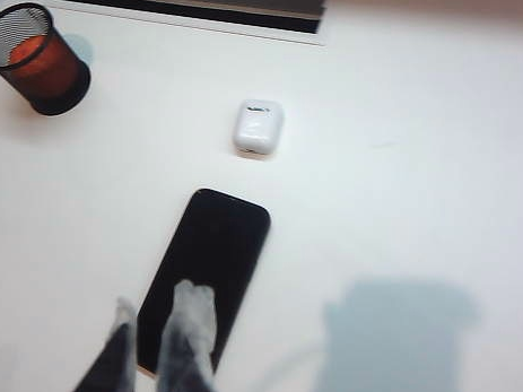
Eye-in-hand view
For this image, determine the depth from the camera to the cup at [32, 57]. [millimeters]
Approximately 534 mm.
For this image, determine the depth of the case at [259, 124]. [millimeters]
Approximately 503 mm.
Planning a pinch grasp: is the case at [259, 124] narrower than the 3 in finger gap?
Yes.
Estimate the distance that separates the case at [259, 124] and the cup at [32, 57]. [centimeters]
Approximately 24.5 cm.
